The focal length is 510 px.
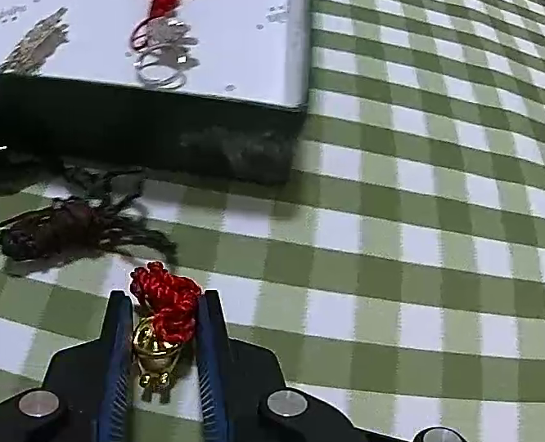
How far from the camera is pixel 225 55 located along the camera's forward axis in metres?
0.199

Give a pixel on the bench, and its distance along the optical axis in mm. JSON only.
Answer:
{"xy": [491, 228], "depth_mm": 174}

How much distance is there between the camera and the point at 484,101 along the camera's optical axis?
0.215 metres

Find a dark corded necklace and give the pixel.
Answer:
(66, 220)

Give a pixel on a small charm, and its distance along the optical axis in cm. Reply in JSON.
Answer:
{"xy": [156, 342], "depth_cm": 12.1}

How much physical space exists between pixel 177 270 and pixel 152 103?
49mm

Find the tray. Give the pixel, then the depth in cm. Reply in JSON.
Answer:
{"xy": [1, 105], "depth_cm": 13.8}

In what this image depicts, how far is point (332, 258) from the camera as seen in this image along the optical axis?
15.6 cm

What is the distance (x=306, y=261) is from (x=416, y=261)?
38 millimetres

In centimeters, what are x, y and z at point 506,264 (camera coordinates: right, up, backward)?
(8.4, -1.6, -16.7)

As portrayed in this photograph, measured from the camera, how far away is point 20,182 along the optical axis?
15.2cm

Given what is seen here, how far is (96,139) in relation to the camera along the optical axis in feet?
0.491

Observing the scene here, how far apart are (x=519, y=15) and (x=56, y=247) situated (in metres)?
0.298

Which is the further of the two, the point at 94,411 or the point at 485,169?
the point at 485,169

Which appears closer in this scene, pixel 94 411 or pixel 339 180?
pixel 94 411

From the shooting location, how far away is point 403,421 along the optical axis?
131mm

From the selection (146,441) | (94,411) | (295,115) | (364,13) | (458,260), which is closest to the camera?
(94,411)

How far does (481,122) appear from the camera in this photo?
0.206 meters

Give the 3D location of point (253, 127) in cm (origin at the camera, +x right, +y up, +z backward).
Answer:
(-0.5, 2.7, -14.2)

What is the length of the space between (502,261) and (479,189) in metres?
0.031

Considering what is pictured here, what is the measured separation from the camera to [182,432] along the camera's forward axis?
0.395 feet
